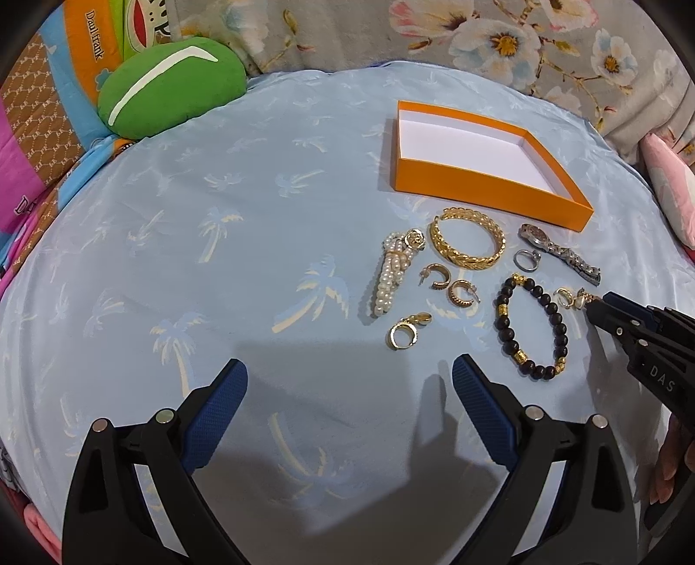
Between the point at (512, 336) and the point at (208, 89), the more distant from the lens is the point at (208, 89).
Between the point at (199, 206) and the point at (394, 331), the one that comes first in depth is the point at (394, 331).
From the lens, the point at (239, 265) is about 16.5 cm away.
The camera is separated from the point at (531, 229) by 18.4 cm.
